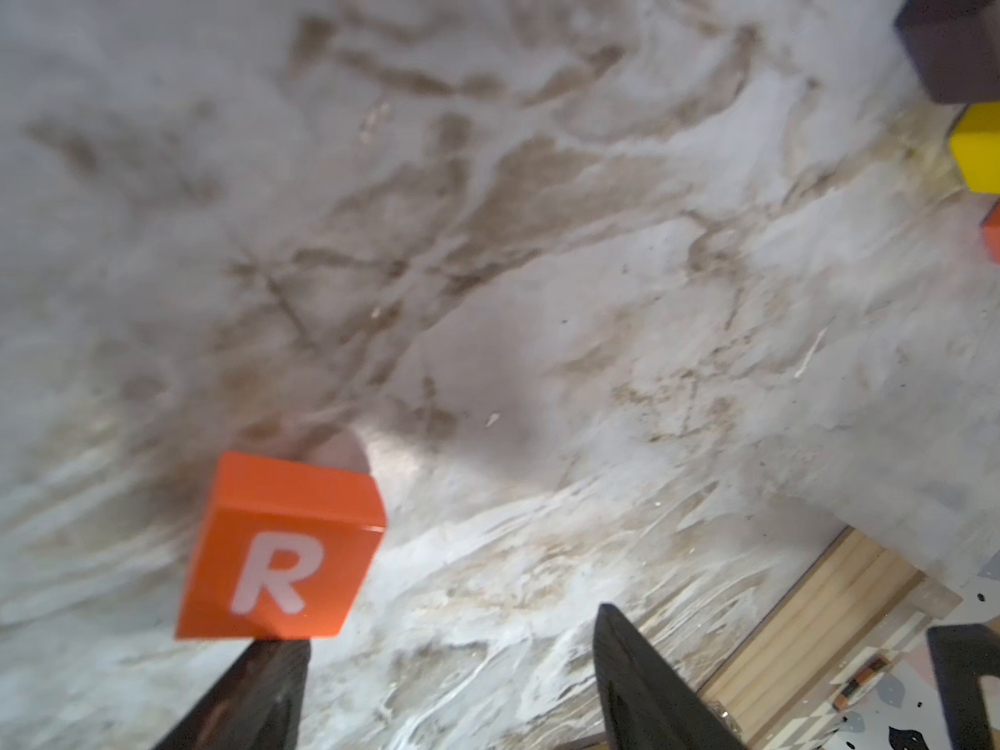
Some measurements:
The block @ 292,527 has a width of 0.03 m.
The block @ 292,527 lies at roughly 0.07 m from the camera.
